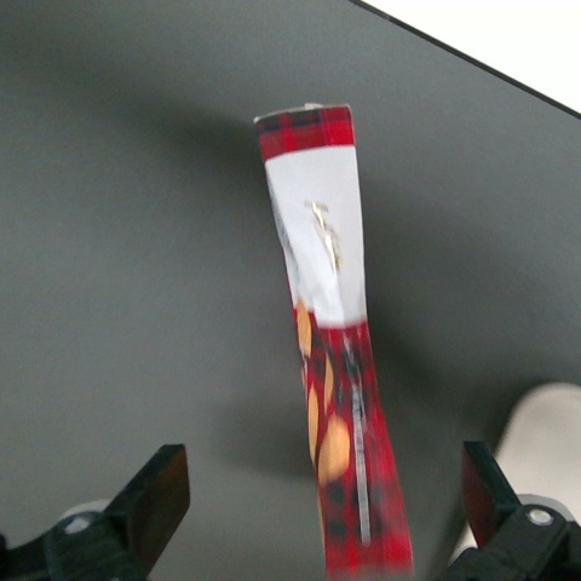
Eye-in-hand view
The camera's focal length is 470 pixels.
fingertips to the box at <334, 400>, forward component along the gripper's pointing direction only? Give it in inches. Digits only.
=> 1.8
